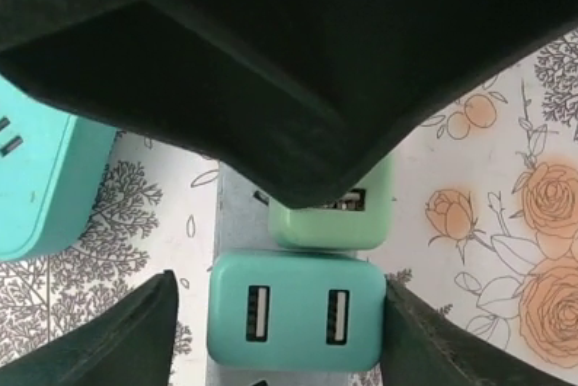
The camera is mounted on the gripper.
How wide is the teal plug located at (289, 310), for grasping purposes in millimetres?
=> 26 millimetres
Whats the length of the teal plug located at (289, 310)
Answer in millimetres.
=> 39 millimetres
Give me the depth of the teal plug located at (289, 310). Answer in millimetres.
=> 127 millimetres
